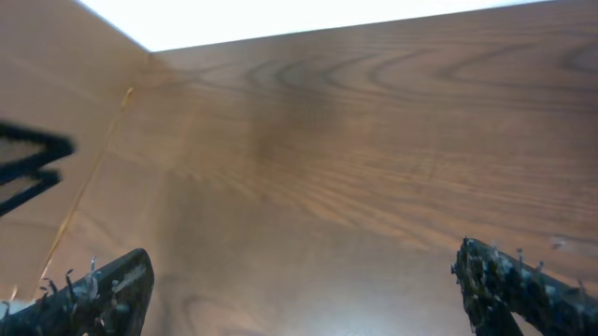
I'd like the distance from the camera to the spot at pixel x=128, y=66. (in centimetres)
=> ~95.4cm
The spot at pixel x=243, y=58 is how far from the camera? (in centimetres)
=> ~70.7cm
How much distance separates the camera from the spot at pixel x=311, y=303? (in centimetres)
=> ~42.0cm
